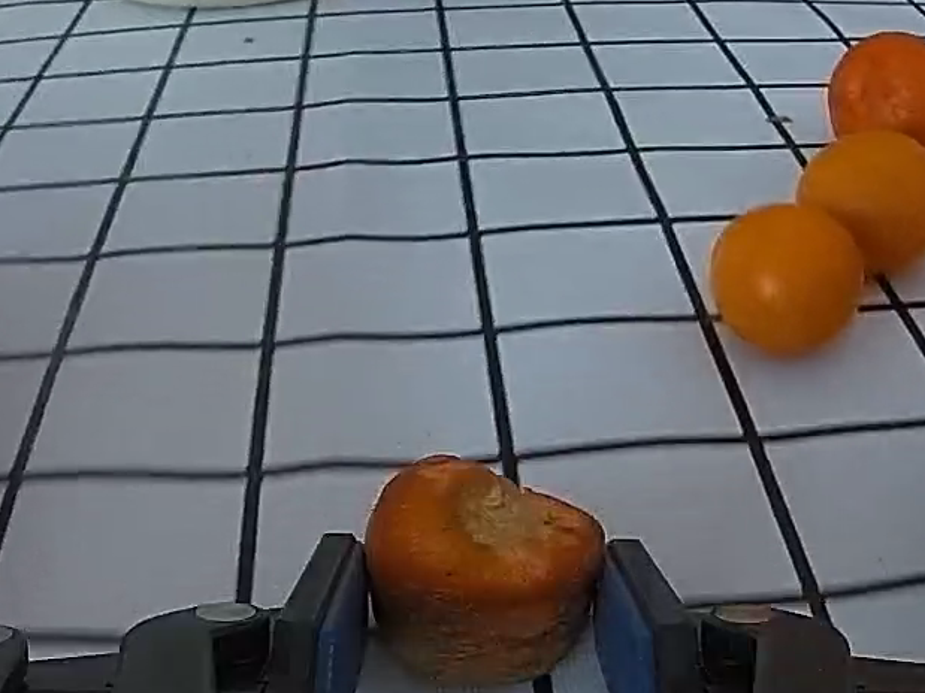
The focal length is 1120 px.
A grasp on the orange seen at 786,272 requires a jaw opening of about 31 mm.
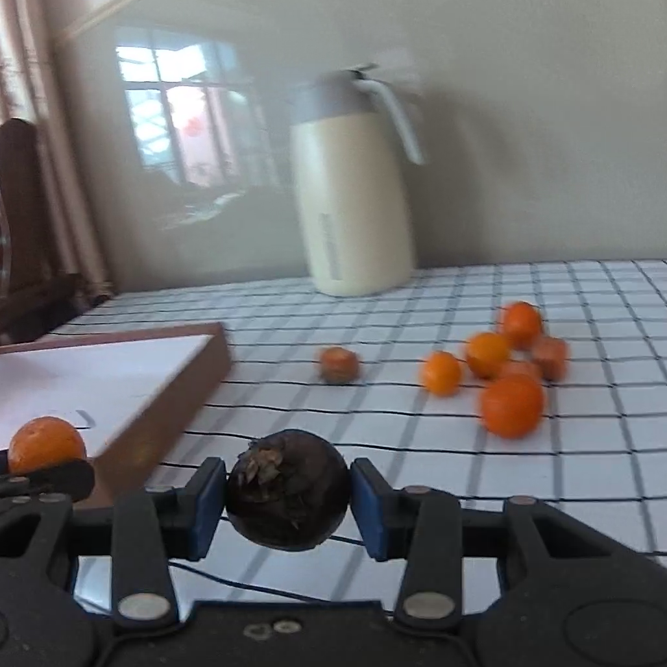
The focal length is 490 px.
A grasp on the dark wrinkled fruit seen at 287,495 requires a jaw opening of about 32 mm.
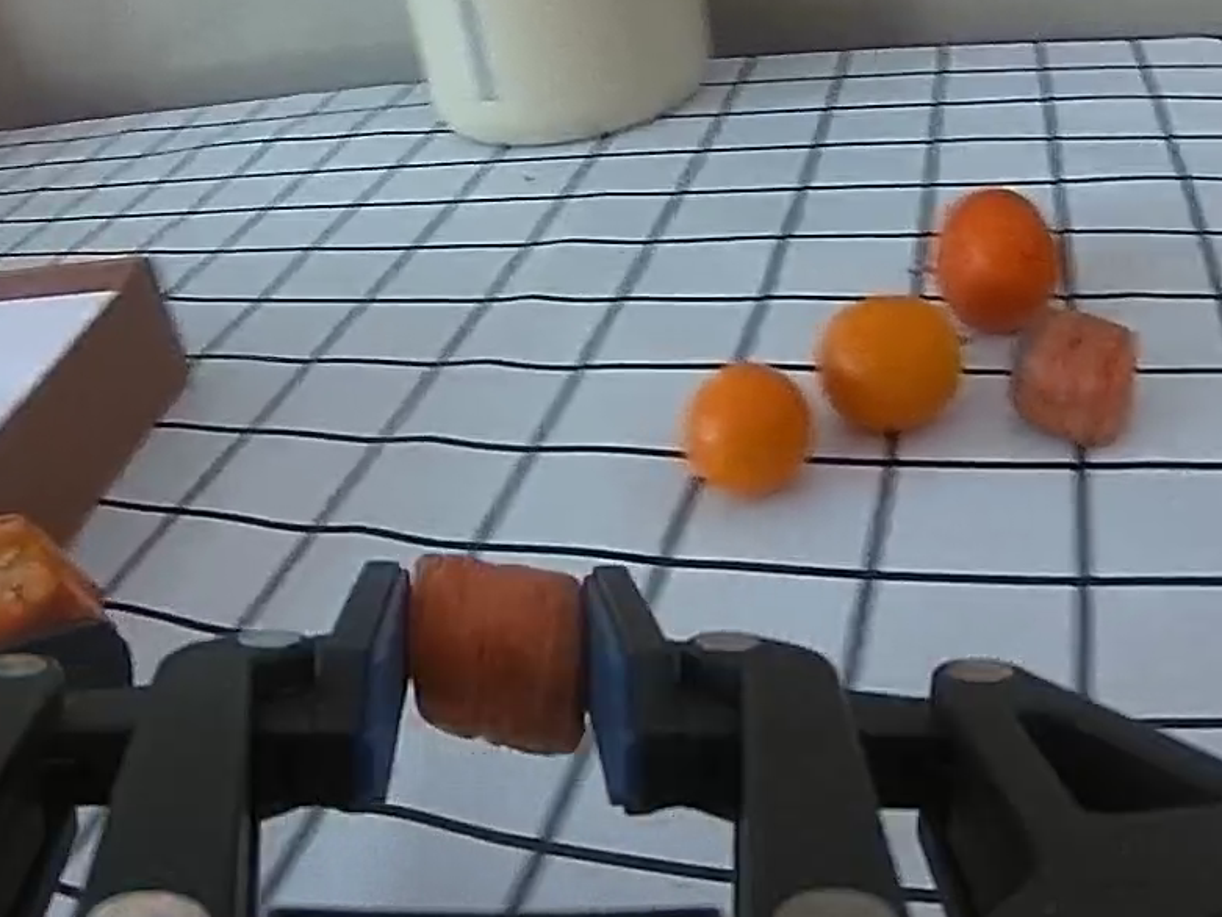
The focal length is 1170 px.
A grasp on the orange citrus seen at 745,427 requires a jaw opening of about 30 mm.
